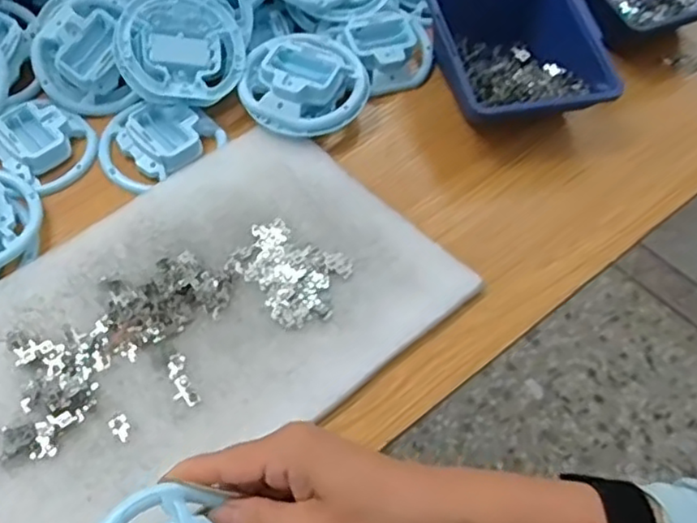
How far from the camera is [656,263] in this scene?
136.6cm

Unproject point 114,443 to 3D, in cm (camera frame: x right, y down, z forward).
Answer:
(-14.1, 10.9, 37.1)

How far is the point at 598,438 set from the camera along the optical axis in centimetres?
118.3

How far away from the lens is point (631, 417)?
1.207 m

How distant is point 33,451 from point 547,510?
0.908 feet

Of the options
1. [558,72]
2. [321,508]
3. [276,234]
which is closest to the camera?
[321,508]

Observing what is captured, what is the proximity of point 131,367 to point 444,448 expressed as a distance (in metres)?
0.830

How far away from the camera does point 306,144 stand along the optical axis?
0.516 meters

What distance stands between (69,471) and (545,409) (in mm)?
983

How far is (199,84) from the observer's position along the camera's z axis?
50.7cm

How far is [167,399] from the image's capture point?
39.1 centimetres

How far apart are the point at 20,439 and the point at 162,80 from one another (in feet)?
0.961

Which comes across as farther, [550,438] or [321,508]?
[550,438]

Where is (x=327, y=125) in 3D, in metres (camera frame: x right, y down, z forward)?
(-0.019, -0.108, 0.514)

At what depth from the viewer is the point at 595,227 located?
522mm

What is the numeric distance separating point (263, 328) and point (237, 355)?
0.026m

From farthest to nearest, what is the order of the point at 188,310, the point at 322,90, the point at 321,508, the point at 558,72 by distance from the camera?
the point at 558,72 → the point at 322,90 → the point at 188,310 → the point at 321,508

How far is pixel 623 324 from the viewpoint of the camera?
1298 mm

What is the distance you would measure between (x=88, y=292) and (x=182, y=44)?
8.86 inches

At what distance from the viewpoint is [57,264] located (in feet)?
1.404

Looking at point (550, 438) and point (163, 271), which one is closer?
point (163, 271)

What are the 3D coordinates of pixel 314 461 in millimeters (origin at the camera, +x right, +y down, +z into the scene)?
(-18, 96, 314)
